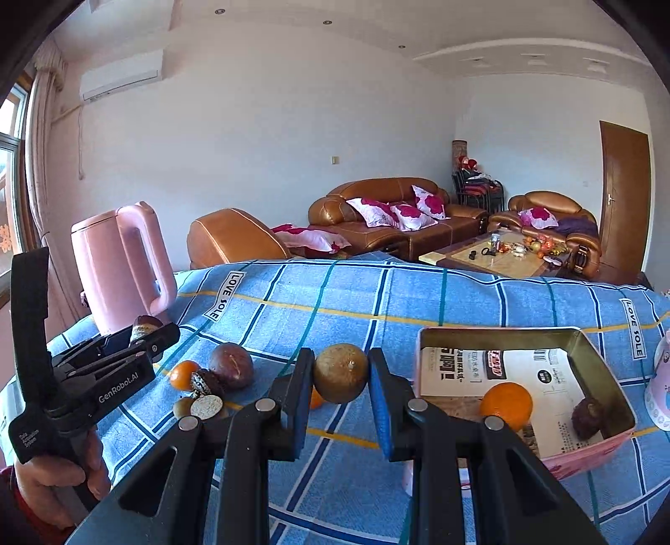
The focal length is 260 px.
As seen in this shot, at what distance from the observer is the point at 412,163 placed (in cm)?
313.6

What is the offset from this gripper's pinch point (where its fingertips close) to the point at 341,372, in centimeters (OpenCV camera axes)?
(0.0, -0.1, -2.4)

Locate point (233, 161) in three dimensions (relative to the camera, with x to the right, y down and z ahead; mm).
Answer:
(-908, -1109, 1913)

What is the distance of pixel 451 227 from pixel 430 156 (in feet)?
5.38

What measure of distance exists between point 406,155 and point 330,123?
4.035 feet

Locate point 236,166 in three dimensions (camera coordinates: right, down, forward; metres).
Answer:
(-0.883, -1.071, 1.947)

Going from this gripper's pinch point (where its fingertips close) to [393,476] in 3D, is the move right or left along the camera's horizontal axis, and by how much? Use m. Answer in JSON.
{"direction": "right", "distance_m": 0.039}

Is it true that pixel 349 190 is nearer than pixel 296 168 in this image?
No

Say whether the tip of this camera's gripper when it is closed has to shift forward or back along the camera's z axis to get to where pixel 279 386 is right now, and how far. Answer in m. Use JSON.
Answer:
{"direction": "back", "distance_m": 0.038}

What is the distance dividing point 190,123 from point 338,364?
2375mm

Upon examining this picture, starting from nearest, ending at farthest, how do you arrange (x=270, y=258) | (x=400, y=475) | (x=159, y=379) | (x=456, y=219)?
(x=400, y=475) < (x=159, y=379) < (x=270, y=258) < (x=456, y=219)

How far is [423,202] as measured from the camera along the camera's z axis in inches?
106.18

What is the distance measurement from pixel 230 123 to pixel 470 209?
2.95 meters

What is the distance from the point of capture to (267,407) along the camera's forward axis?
76 millimetres

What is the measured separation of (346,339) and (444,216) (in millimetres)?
2896

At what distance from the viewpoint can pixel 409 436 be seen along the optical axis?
0.218 ft

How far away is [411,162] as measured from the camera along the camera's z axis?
3.11 m

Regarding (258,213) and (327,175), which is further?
(327,175)

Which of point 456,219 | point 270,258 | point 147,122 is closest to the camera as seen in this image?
point 270,258

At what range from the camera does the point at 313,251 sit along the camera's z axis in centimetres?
140.3

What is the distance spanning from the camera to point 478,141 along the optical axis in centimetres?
323.4

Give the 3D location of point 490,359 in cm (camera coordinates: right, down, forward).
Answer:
(16.2, 7.5, 23.0)

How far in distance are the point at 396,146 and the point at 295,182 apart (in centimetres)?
152.8

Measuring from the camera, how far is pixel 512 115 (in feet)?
8.41

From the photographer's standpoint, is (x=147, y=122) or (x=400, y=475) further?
(x=147, y=122)

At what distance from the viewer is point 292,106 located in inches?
79.82

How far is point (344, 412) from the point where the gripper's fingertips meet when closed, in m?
0.11
